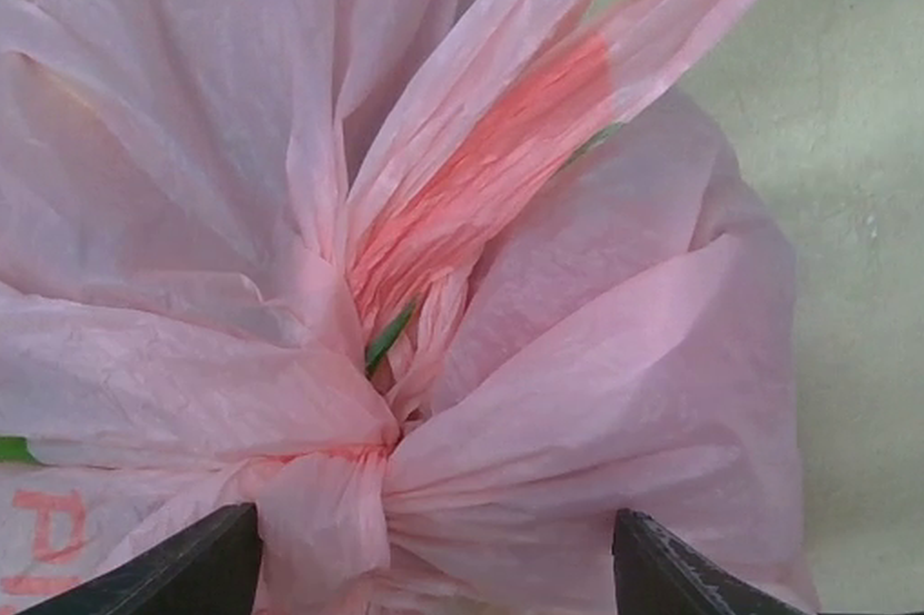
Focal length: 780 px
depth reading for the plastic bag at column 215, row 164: 6.0 inches
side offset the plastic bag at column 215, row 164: 1.7 inches left
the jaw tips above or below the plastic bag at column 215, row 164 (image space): below
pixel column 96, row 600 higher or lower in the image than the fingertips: lower
